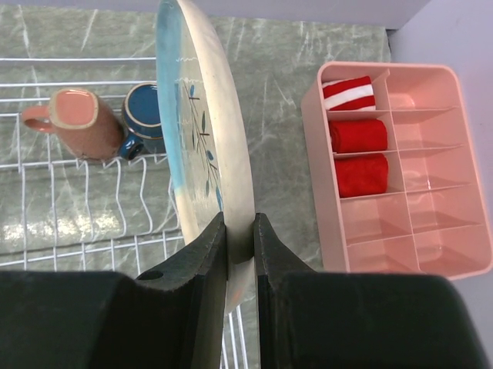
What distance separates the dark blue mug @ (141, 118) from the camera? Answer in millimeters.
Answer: Approximately 310 mm
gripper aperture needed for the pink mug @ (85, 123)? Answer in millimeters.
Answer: Approximately 83 mm
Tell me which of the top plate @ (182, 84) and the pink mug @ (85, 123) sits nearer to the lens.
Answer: The top plate
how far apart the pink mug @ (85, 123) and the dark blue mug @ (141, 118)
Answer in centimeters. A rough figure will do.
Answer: Approximately 5 cm
